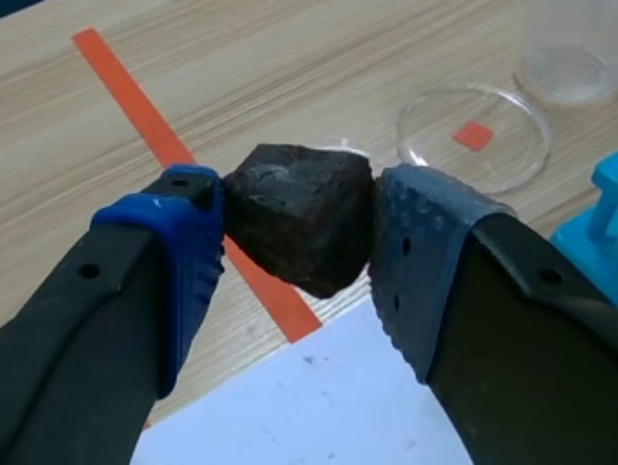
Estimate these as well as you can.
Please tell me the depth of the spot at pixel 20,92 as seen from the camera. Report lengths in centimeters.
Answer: Roughly 50.5 centimeters from the viewpoint.
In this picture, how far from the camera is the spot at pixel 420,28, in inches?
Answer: 20.8 inches, roughly.
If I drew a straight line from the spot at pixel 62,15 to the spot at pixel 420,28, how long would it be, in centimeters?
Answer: Roughly 28.4 centimeters.
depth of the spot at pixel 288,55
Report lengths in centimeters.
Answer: Roughly 51.6 centimeters.
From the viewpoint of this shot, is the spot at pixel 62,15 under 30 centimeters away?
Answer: no
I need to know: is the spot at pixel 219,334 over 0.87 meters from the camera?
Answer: no
